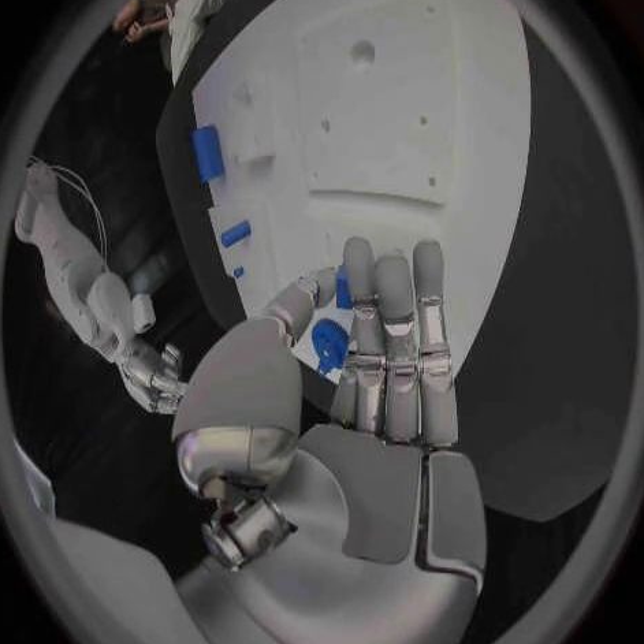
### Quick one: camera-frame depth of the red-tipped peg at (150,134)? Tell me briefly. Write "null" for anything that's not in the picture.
null

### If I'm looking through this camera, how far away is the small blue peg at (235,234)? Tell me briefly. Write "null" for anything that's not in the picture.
Maybe 18.9 centimeters.

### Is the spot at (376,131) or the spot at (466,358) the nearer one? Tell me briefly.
The spot at (376,131) is the nearer one.

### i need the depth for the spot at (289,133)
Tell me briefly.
Roughly 13.0 centimeters.

